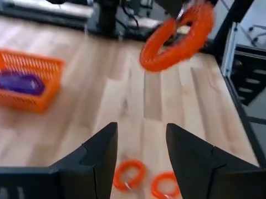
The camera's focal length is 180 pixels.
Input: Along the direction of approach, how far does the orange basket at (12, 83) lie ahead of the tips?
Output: Looks like 0.223 metres.
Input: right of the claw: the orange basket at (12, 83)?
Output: No.
